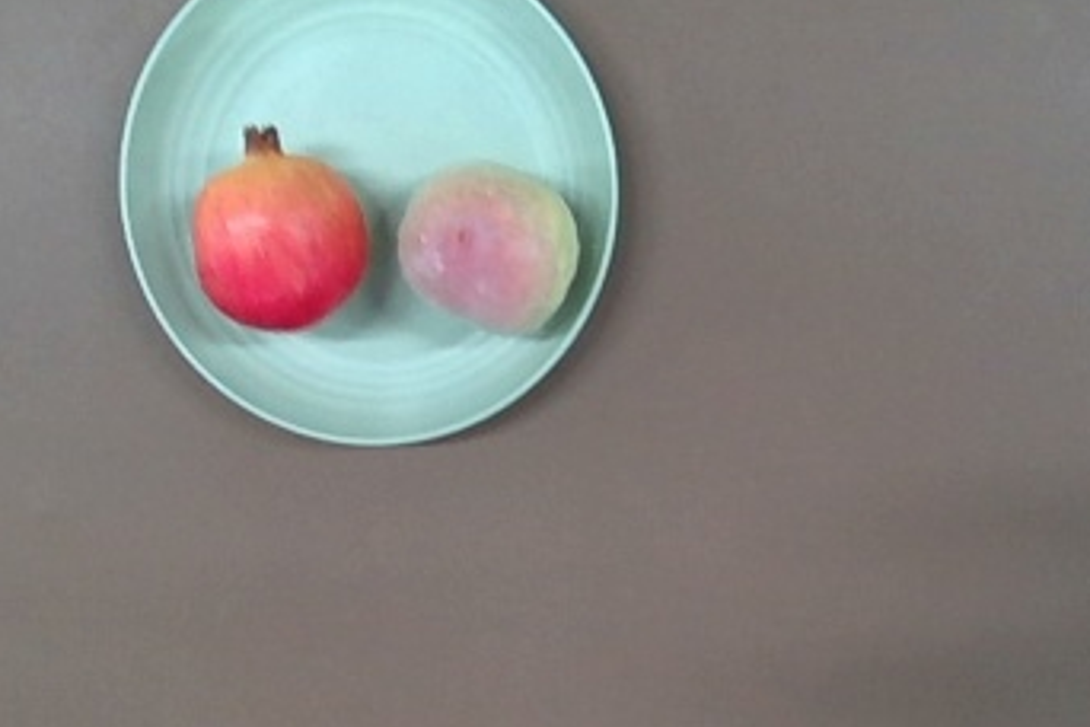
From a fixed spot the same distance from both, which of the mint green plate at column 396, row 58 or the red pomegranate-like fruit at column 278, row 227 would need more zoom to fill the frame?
the red pomegranate-like fruit
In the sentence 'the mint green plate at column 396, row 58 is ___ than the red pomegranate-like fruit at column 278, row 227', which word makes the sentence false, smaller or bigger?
smaller
